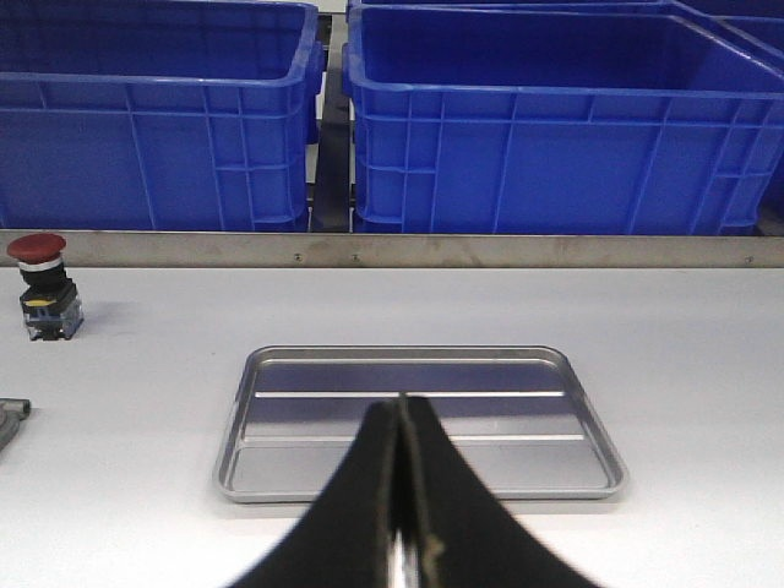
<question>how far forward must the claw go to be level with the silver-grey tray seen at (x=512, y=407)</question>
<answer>The silver-grey tray seen at (x=512, y=407) is 251 mm ahead.</answer>
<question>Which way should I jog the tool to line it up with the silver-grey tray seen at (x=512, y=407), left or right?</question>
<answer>Right, judging by the image.</answer>
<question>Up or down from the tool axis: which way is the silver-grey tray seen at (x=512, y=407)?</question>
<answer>In the gripper's frame, pointing straight at the silver-grey tray seen at (x=512, y=407) requires the gripper to move down.</answer>
